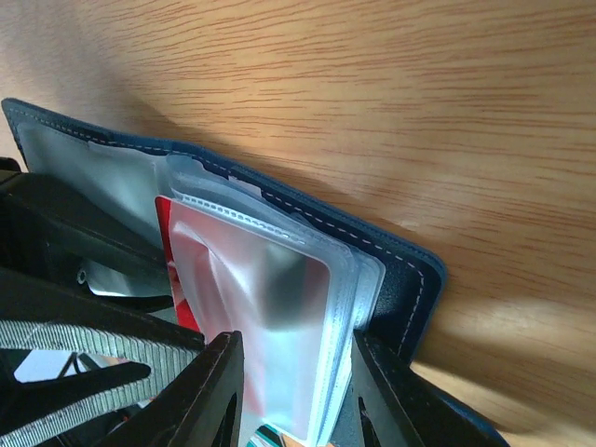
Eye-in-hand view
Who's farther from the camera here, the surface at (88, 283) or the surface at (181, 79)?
The surface at (88, 283).
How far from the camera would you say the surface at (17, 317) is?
3.3 inches.
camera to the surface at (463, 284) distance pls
2.8 inches.
